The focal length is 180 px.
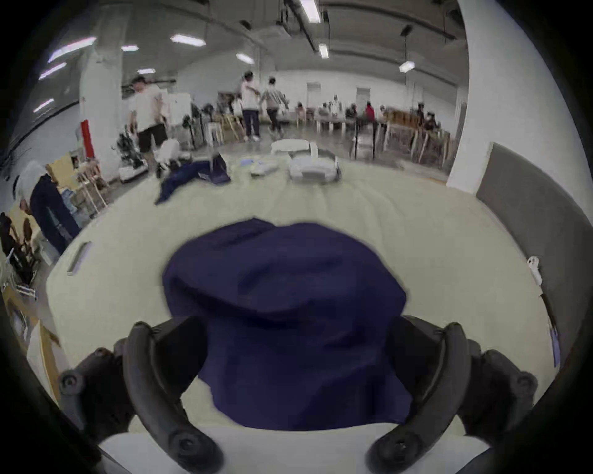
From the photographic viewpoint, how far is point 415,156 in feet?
10.744

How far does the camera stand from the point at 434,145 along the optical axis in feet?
10.260

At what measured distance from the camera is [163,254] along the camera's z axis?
0.978ft

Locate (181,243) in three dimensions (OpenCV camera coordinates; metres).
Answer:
(-0.248, 0.011, 0.325)

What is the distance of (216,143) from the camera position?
3508mm

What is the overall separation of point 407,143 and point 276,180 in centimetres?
501.7

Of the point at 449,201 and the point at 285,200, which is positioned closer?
the point at 285,200

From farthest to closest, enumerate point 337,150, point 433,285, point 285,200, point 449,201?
point 337,150 → point 449,201 → point 285,200 → point 433,285

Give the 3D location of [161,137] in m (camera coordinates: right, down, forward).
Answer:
(-2.722, -2.009, 2.444)

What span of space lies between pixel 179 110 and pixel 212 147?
168.3 centimetres

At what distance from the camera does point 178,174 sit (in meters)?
0.543

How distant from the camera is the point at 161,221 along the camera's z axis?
1.264ft

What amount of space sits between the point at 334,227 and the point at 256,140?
4074 millimetres

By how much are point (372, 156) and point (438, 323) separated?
3020mm

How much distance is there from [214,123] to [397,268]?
440.2 cm

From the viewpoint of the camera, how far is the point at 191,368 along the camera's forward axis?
61mm

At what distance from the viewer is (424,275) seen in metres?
0.268

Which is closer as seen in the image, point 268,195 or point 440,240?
point 440,240

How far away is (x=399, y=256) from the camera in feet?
1.002

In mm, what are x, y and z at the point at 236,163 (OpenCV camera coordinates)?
(-274, -337, 724)

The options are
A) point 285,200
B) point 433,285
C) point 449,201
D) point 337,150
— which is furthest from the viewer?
point 337,150

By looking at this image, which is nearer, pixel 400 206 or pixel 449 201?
pixel 400 206

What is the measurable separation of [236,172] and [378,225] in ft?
1.797
